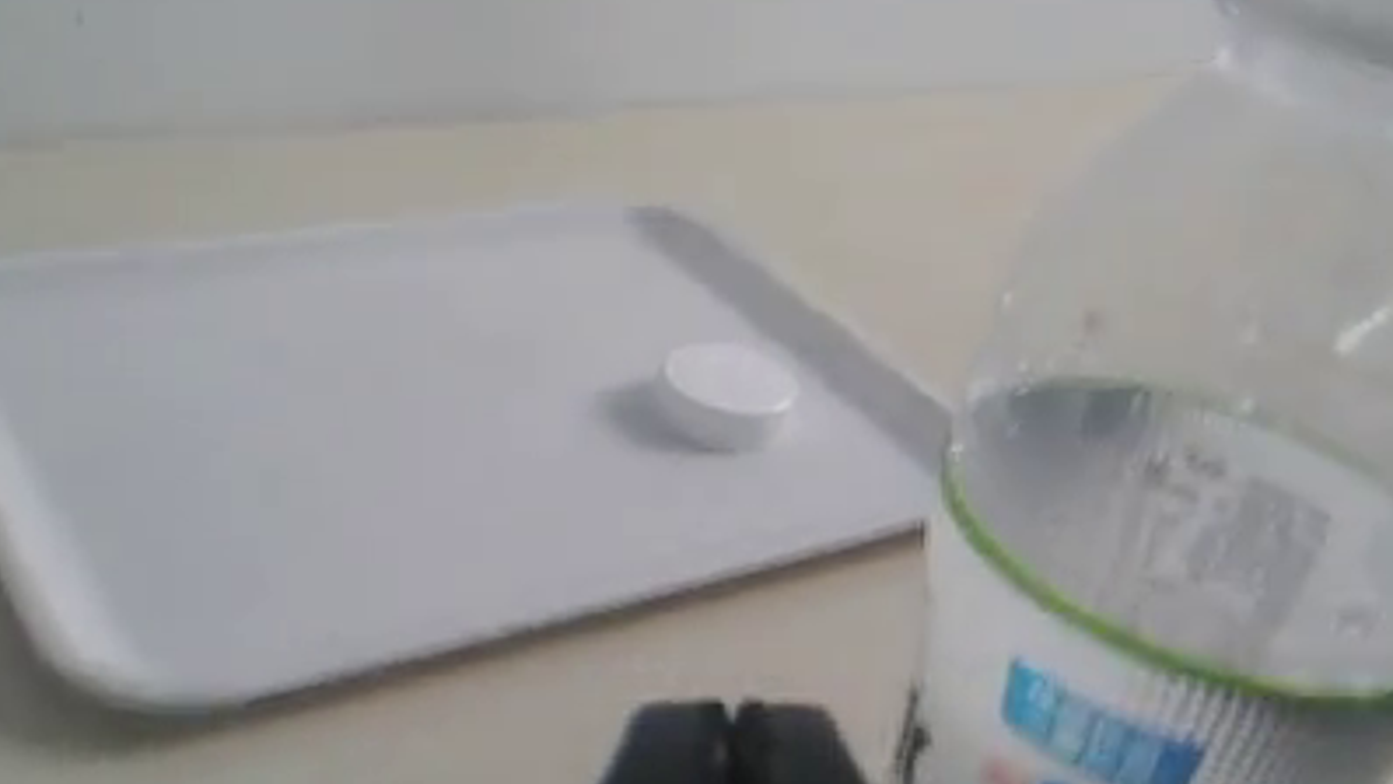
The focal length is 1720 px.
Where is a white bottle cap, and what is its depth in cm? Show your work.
Pixel: (722, 390)
Opposite edges: (656, 397), (796, 397)
Span in pixels = 796 - 656 = 140 px
Real span ≈ 4.2 cm
Depth = focal length · real span / span in pixels = 1720 · 4.2 / 140 = 51.6 cm
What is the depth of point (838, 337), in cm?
55.0
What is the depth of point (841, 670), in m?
0.420
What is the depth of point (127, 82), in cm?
60.9
